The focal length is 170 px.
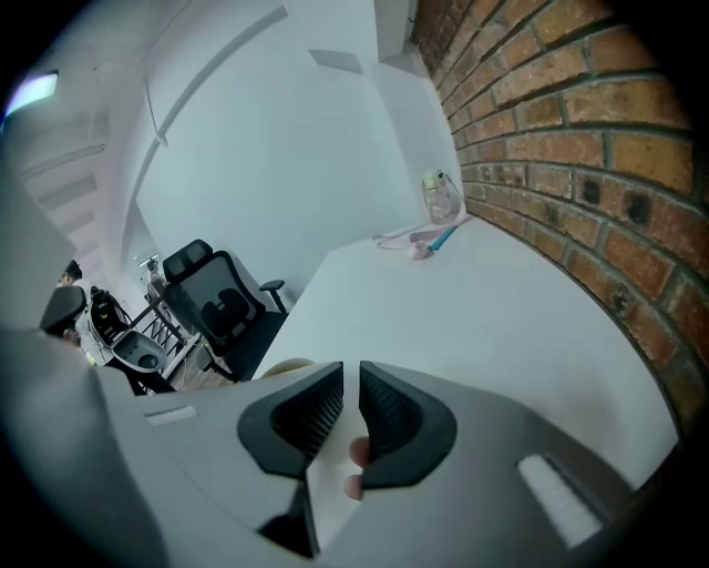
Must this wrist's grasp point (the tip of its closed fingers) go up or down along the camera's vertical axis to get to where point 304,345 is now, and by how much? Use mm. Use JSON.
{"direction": "down", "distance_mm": 69}

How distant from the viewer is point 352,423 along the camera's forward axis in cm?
15.4

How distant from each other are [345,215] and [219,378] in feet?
7.125

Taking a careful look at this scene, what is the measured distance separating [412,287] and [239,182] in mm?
1080

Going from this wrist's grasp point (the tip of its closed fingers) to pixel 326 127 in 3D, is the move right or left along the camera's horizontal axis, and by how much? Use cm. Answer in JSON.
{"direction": "left", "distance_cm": 11.5}

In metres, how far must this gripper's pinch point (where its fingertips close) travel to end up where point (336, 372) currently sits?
0.013

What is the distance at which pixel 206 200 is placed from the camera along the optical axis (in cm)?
85.9

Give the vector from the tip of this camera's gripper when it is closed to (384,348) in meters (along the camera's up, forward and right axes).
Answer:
(-0.046, 0.126, 0.053)

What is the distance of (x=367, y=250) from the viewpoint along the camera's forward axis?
597 mm

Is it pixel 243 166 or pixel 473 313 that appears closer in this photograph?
pixel 473 313

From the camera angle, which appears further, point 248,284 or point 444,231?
point 248,284

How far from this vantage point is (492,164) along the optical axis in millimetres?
303

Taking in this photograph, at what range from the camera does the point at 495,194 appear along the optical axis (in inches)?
13.47

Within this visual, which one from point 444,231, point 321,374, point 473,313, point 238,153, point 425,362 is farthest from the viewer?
point 238,153

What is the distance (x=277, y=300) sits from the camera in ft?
3.530

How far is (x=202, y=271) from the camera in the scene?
888mm

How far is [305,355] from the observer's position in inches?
10.85

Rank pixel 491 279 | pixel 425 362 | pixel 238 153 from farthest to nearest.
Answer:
pixel 238 153 > pixel 491 279 > pixel 425 362

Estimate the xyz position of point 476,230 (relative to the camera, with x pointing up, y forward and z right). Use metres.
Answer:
(0.150, 0.416, 0.365)

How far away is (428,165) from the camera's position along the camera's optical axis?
0.524m

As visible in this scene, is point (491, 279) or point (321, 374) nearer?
point (321, 374)

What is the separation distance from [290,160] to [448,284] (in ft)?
2.872

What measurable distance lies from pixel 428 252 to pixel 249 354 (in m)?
1.064

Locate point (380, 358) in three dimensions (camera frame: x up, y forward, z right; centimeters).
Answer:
(-10.9, 22.0, 3.8)

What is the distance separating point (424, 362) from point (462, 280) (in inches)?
7.19

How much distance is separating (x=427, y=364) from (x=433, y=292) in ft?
0.472

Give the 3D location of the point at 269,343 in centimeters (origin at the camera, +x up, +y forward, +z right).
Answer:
(-36.4, 88.3, -48.7)
